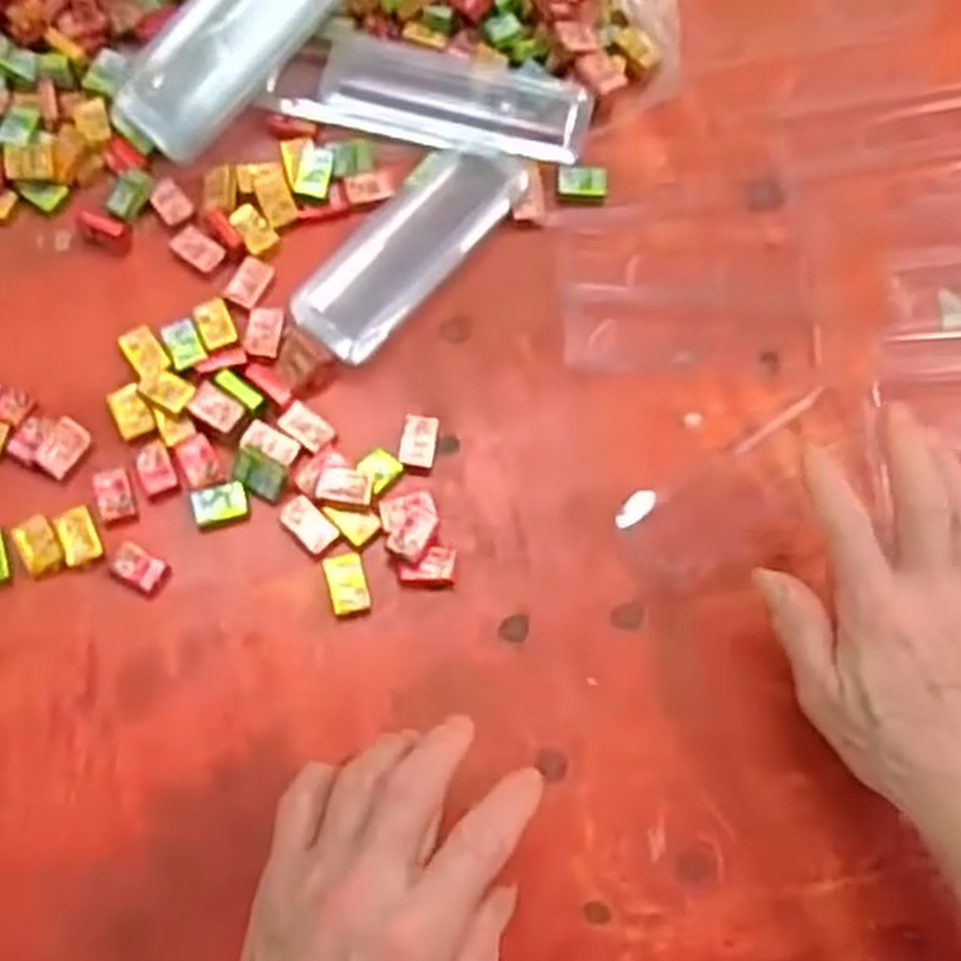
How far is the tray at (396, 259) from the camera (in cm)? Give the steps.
Edge pixels: (500, 155), (315, 346)
Physical span ≈ 13.4 cm
Apparent span = √((500 − 315)² + (346 − 155)²) = 266 px
Focal length ≈ 1000 px
Depth = focal length × physical span / apparent span = 1000 × 13.4 / 266 = 50.4 cm
